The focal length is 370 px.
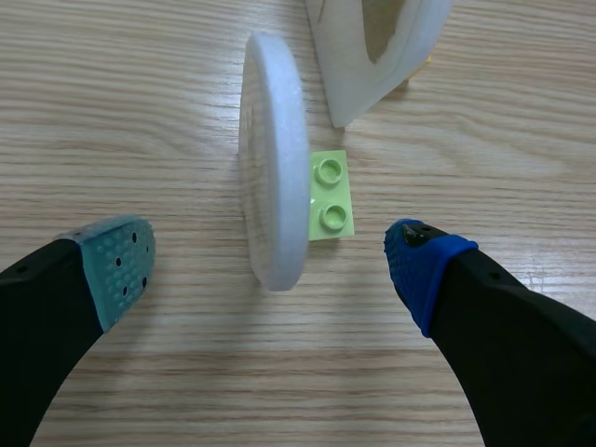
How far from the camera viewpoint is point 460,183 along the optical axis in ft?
0.568

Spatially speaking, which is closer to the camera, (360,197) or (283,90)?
(283,90)

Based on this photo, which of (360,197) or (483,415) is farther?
(360,197)

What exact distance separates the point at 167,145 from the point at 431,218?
122 mm

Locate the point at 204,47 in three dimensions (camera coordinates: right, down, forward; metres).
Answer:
(-0.043, -0.075, 0.156)

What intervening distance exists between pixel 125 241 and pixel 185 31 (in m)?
0.099

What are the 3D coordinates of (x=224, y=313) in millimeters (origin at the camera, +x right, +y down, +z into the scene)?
(-33, 39, 154)

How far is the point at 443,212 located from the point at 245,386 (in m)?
0.119

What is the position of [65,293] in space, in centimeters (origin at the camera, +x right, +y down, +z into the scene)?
(-5.7, 1.7, 8.7)

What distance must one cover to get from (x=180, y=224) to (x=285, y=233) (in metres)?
0.099

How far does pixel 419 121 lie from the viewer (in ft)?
0.560

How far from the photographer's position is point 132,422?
14.7 cm

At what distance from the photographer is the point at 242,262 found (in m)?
0.156

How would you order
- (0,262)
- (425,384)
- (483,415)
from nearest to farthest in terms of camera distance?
(483,415) → (0,262) → (425,384)

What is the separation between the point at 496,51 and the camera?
0.585ft

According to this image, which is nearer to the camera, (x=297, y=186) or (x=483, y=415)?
(x=297, y=186)

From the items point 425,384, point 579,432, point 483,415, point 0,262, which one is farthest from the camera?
point 425,384

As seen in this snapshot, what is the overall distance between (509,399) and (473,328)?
0.054ft

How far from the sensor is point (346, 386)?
0.531 feet

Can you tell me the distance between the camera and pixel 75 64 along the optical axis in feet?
0.486

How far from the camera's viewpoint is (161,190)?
5.98 inches

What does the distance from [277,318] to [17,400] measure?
96 mm

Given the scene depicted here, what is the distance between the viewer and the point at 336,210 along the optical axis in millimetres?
147
